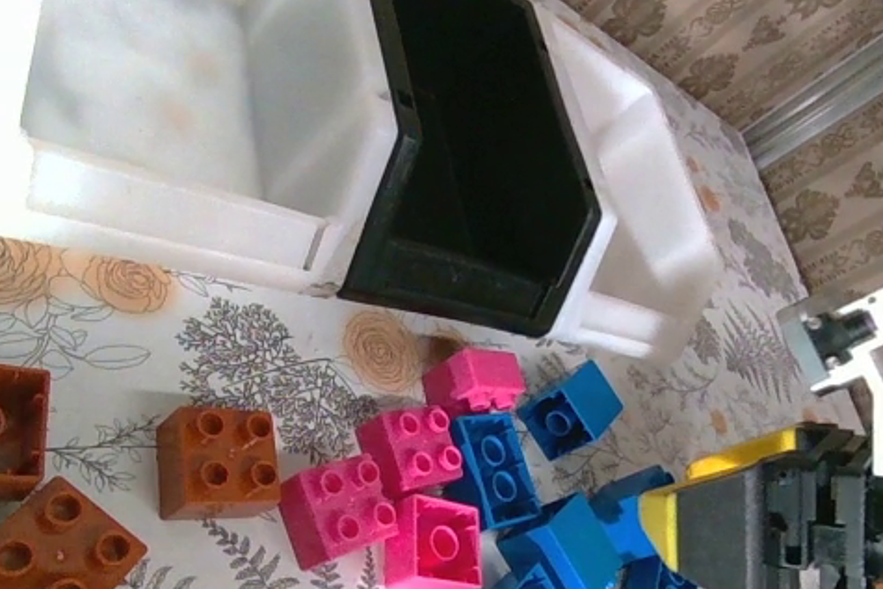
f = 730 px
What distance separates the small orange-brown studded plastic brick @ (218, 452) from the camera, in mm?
225 millimetres.
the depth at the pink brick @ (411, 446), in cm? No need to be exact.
28 centimetres.
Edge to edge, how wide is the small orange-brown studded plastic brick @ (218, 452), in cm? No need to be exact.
4 centimetres.
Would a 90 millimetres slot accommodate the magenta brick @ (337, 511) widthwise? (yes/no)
Yes.
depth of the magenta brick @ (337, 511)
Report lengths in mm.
247 millimetres.
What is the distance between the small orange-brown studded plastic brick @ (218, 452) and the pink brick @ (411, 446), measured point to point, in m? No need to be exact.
0.08 metres.
